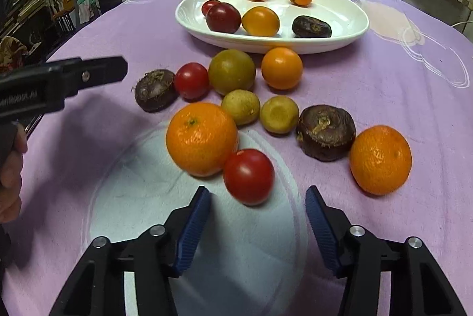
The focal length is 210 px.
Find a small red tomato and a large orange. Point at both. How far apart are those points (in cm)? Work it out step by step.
Small red tomato: pixel (248, 171), depth ≈ 10.7 cm
Large orange: pixel (201, 137), depth ≈ 11.0 cm
Offset across the image ≈ 3.1 cm
Depth offset = 11.0 - 10.7 = 0.3 cm
Straight-line distance = √(offset across the image² + depth offset²) = √(3.1² + 0.3²) = 3.1 cm
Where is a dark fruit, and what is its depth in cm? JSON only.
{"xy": [325, 128], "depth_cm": 13.0}
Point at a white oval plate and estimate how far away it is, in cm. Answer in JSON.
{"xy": [346, 18], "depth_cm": 24.6}
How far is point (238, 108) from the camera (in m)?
0.14
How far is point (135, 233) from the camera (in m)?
0.11
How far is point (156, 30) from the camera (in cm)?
25.2
